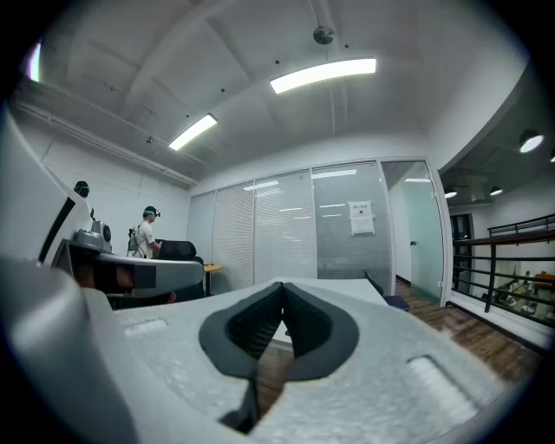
What is the distance between the camera and the point at <257, 222>?
A: 3.2 m
B: 4.5 m
C: 2.3 m
-> C
What is the distance between the camera and the point at <230, 277>?
A: 10.7 m
B: 5.0 m
C: 2.3 m
-> C
What is the distance between the camera and the point at <303, 117>?
A: 2.3 m
B: 1.0 m
-> A
What is the distance between the camera and the point at <302, 265>?
A: 1.0 m
B: 1.9 m
-> B
What is the distance between the camera and the point at <264, 229>?
A: 2.2 m
B: 5.1 m
C: 3.4 m
D: 7.6 m
-> A
What is the distance between the camera and the point at <350, 237>?
A: 0.2 m
B: 1.7 m
C: 0.9 m
D: 0.4 m
-> B
Please estimate how far the point at <264, 229> lies from the point at <230, 277>.
A: 1.2 m
B: 2.3 m
-> A
